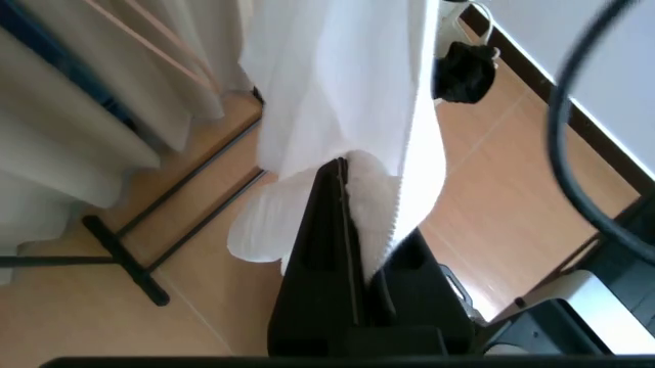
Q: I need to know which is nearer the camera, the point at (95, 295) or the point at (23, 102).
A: point at (23, 102)
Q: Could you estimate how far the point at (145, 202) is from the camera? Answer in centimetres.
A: 117.1
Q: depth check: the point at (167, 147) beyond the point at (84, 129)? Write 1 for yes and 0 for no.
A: 1
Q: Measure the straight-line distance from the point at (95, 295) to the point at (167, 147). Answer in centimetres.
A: 54.6
